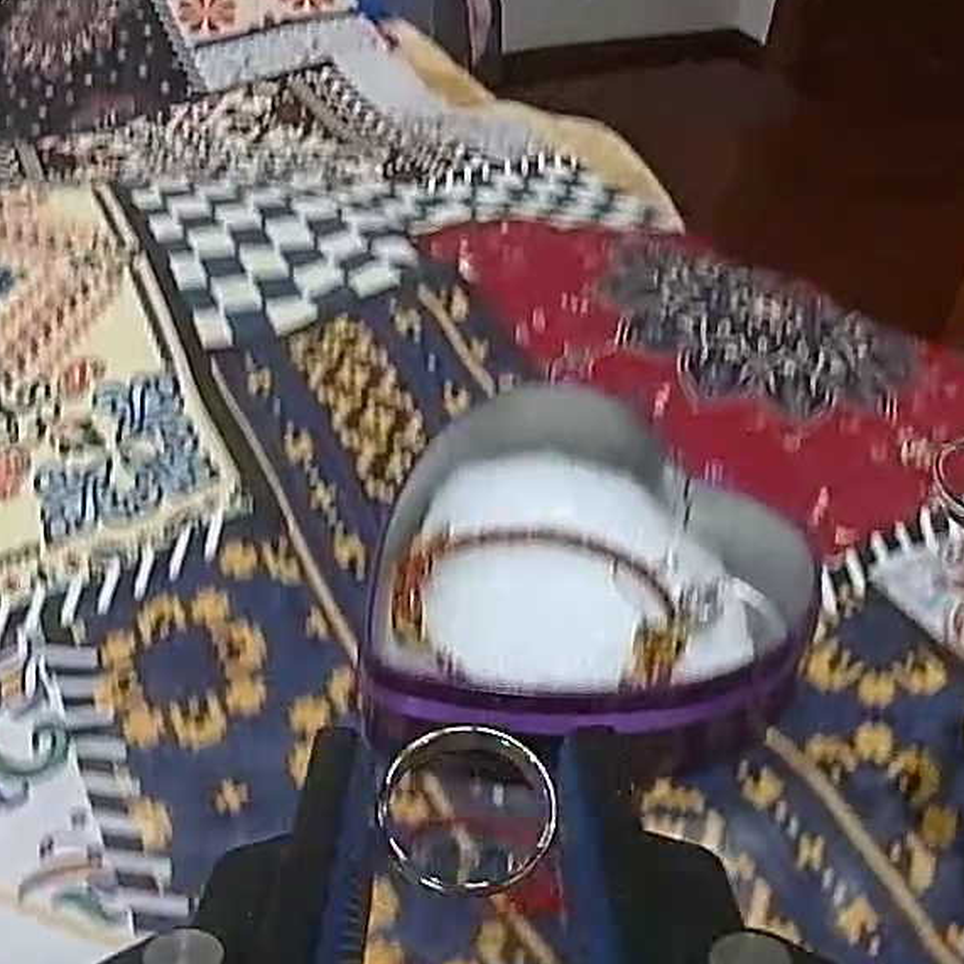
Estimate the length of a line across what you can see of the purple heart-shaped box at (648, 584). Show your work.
Physical size ≈ 9.6 cm
Endpoints: (378, 554), (820, 603)
Size in pixels = √((820 - 378)² + (603 - 554)²) = 445 px
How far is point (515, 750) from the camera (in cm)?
20.4
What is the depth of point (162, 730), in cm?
22.1
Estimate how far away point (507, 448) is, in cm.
26.1
